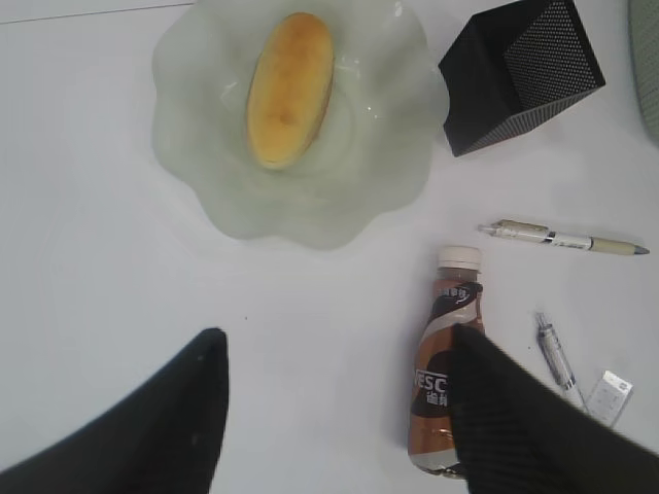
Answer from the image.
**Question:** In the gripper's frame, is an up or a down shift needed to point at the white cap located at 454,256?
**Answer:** down

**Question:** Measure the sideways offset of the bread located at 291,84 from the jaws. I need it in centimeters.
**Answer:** left 3.1 centimeters

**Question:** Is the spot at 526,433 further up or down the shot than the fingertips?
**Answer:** down

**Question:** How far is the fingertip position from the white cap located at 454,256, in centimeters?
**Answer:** 27.9 centimeters

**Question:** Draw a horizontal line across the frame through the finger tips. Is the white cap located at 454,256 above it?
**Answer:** yes

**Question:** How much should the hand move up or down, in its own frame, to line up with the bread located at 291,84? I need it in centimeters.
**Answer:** up 4.0 centimeters

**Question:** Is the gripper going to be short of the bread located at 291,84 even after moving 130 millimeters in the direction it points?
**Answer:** yes

